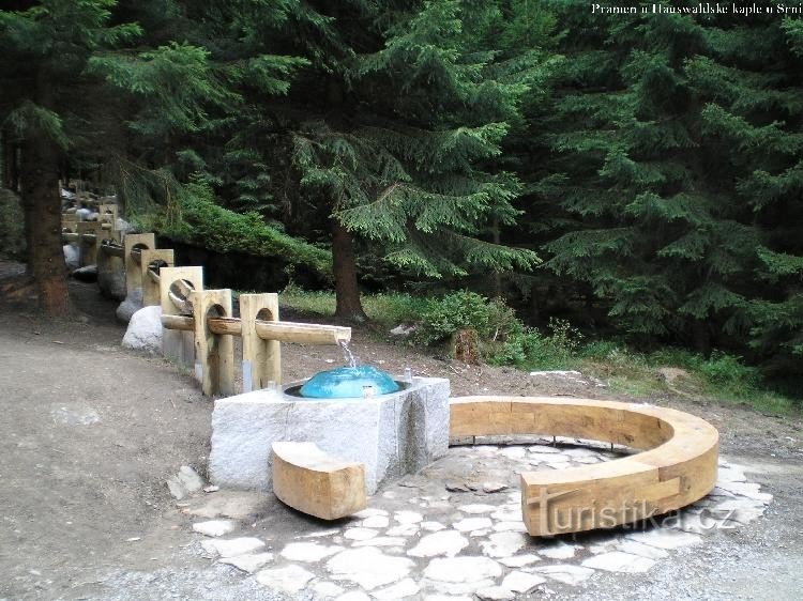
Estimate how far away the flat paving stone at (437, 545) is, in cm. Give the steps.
Edge pixels: (407, 550), (466, 546)
Real size: about 34.4 cm
Apparent size = sqrt((466 - 407)^2 + (550 - 546)^2) = 59 px
Focal length: about 640 px
Distance from the camera = focal length * real size / apparent size = 640 * 34.4 / 59 = 373.2 cm
